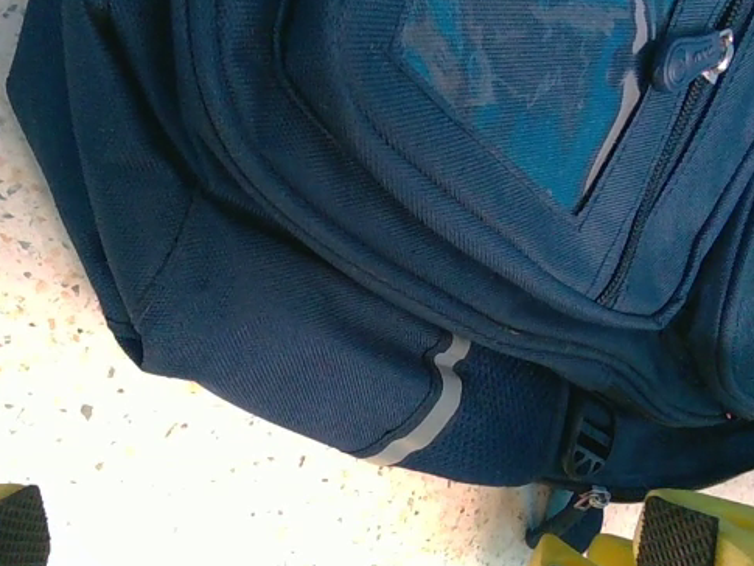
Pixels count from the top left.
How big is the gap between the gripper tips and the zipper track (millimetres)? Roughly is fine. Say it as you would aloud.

One hundred sixty-two millimetres.

